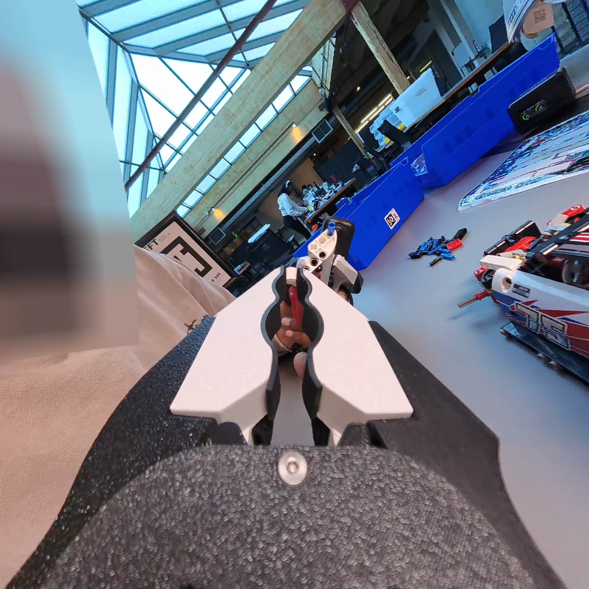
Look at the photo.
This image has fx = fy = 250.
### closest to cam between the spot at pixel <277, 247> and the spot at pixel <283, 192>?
I'd say the spot at pixel <277, 247>.

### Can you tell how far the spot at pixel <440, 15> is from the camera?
4.77 m, roughly.

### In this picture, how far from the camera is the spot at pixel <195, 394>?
It's roughly 0.07 m from the lens.

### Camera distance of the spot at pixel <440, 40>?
Maybe 4.93 m.

